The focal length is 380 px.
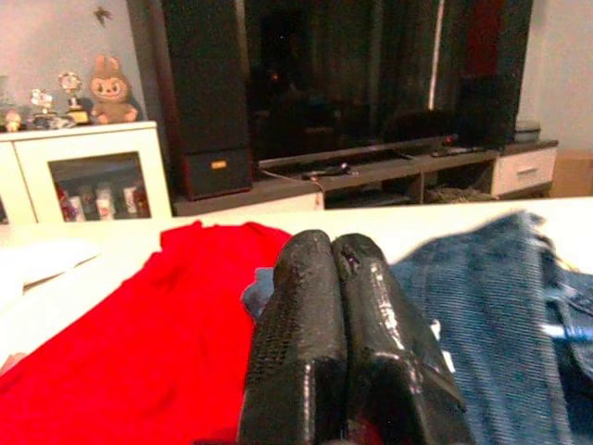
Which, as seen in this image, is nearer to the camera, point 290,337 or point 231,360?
point 290,337

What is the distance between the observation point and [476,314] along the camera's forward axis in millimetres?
137

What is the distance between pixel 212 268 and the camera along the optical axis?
432 millimetres

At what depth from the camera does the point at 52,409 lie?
269mm

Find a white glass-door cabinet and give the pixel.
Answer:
(89,177)

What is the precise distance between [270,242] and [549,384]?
0.406 m

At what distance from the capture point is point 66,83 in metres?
1.274

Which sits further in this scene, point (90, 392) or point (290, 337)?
point (90, 392)

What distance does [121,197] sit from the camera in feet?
4.031

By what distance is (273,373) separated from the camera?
0.190ft

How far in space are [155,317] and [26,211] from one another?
91.7 cm

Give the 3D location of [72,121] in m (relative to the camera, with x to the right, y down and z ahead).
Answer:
(-0.680, -0.301, 1.121)

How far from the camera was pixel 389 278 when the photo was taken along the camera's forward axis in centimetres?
7.5

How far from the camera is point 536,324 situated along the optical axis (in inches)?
4.96

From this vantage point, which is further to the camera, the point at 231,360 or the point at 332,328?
the point at 231,360

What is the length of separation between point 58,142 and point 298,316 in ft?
3.931

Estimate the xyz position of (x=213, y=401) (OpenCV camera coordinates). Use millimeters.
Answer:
(-60, 123, 260)
